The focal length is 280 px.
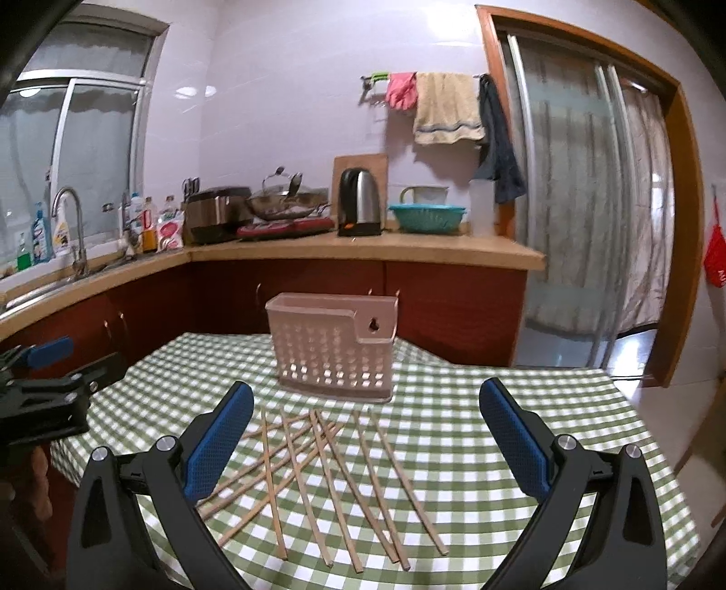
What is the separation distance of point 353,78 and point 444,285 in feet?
3.695

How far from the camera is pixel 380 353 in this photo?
0.373 metres

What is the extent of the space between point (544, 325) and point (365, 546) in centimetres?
157.3

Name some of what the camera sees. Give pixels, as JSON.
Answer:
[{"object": "sliding glass door", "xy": [589, 204]}]

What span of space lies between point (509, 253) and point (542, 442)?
61.7 cm

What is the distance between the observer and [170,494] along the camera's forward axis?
4.7 cm

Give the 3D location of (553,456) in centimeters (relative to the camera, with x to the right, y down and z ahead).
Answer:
(5.8, 4.6, 6.2)

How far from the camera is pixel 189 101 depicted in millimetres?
1115

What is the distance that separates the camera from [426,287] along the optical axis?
2.269 ft

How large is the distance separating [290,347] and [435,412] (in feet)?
0.755

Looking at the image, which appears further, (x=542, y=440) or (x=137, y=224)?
(x=137, y=224)

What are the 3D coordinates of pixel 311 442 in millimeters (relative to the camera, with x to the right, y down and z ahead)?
(-68, 172, 318)

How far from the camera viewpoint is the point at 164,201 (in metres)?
1.080

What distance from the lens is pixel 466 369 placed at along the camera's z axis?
0.470 meters

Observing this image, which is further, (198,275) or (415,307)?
(198,275)

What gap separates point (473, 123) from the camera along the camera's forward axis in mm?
876

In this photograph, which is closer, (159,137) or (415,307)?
(415,307)

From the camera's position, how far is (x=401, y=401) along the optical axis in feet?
1.320
